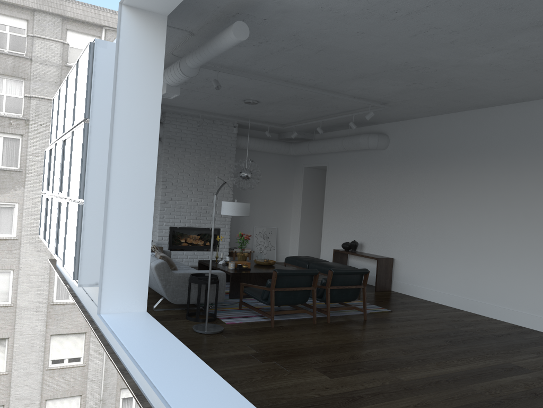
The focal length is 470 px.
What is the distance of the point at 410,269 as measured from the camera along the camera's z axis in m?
8.54

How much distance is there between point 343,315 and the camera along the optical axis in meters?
6.58

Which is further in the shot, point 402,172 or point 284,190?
point 284,190

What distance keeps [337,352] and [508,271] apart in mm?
3511

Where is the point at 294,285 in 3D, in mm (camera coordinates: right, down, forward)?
(283, 1014, 5895)

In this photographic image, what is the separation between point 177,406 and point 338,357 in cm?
297

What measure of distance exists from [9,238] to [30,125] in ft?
11.3

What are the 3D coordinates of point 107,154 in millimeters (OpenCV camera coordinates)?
(-1590, -475, 4555)

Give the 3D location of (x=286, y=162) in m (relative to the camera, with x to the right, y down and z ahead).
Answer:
(0.37, -1.04, 11.96)

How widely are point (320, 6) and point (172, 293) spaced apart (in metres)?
3.74

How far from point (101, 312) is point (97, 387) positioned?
1384 cm

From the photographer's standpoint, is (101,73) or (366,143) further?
(366,143)

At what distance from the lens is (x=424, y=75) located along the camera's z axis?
589 cm

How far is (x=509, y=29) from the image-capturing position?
429 centimetres

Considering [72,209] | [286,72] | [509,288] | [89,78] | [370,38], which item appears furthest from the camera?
[72,209]

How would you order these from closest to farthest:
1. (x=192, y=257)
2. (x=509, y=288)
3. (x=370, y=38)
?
(x=370, y=38)
(x=509, y=288)
(x=192, y=257)

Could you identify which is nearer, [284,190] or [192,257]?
[192,257]

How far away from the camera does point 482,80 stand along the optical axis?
5942 mm

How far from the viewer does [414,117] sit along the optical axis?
28.1 ft

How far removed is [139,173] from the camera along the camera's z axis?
3561 millimetres

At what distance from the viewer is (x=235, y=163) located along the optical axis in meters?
8.10

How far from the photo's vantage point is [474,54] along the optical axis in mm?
5011

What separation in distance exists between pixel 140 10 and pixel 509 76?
4442 mm
